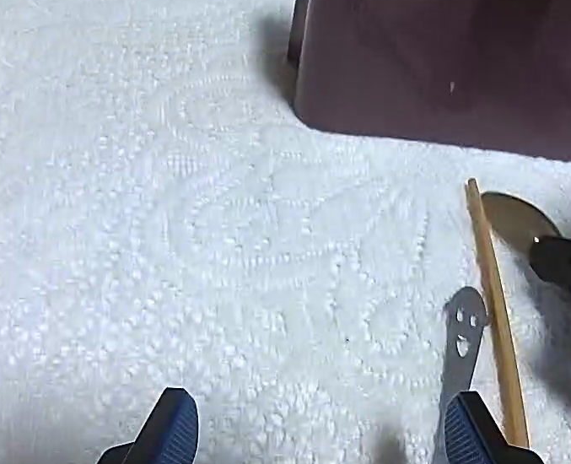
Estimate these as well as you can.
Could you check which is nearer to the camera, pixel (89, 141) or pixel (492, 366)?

Pixel (492, 366)

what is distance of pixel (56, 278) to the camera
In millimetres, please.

168 mm

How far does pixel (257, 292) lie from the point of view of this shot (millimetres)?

176 mm

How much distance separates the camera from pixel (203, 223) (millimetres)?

194 mm

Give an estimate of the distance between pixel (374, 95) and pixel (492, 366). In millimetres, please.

128 mm

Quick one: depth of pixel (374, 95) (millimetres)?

226 mm

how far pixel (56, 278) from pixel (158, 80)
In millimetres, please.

126 mm

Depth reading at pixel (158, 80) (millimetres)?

252 mm

